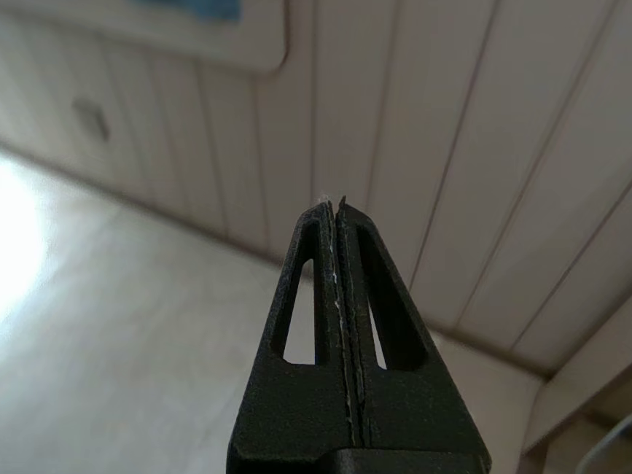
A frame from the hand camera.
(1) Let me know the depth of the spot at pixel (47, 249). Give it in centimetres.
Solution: 115.3
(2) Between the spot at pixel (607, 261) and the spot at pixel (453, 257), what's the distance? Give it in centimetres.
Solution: 23.4
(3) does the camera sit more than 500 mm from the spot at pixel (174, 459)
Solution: Yes.
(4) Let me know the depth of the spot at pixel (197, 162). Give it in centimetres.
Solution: 98.6
